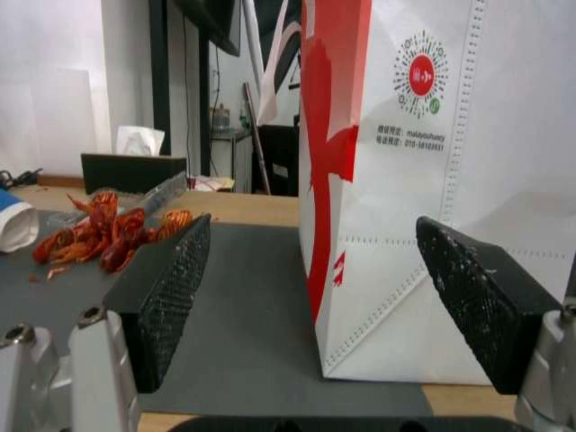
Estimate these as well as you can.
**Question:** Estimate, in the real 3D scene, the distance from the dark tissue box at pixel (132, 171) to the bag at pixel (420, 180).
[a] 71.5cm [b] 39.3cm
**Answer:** [a]

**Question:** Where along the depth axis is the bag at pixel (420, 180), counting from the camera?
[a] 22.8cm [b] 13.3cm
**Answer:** [a]

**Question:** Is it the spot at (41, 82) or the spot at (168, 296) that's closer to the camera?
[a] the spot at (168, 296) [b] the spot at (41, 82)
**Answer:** [a]

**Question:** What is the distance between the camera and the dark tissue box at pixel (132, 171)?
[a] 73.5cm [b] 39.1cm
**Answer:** [a]

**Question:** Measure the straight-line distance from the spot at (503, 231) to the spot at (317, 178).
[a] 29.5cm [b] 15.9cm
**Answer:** [b]

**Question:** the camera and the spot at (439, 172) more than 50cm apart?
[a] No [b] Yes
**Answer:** [a]

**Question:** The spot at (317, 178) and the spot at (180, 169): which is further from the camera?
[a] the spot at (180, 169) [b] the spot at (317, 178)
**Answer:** [a]

